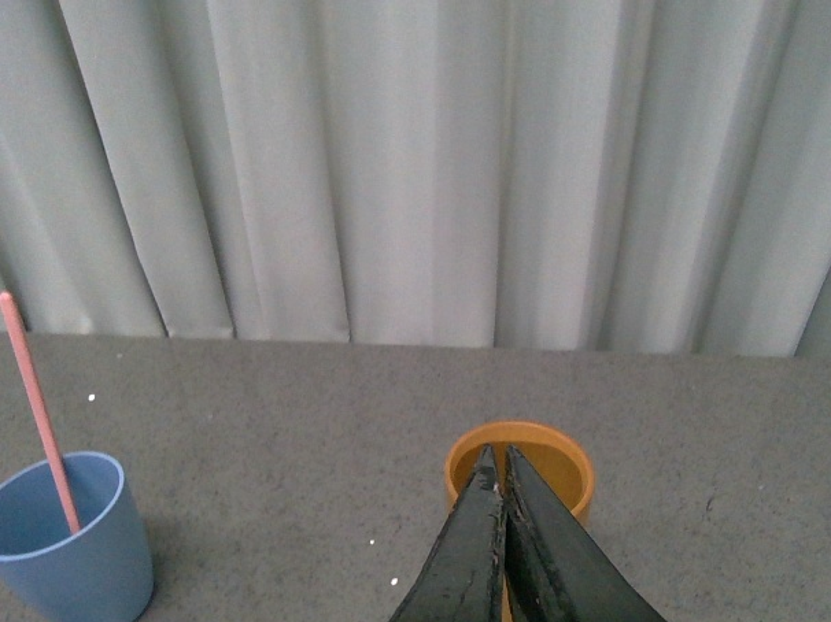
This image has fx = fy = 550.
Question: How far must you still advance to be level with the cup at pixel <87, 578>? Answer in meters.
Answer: It's 0.123 m.

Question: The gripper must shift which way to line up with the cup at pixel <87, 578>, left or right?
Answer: It's left for the cup at pixel <87, 578>.

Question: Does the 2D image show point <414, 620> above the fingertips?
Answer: No.

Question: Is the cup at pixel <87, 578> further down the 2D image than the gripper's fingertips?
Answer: Yes.

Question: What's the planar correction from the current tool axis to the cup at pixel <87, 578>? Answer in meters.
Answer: Go 0.212 m left and 0.209 m down.

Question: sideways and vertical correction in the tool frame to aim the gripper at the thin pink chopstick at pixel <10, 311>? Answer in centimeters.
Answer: It's 25.4 cm left and 7.3 cm down.

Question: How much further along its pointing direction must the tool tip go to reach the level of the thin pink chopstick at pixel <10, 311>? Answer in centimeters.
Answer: 19.7 cm ahead.

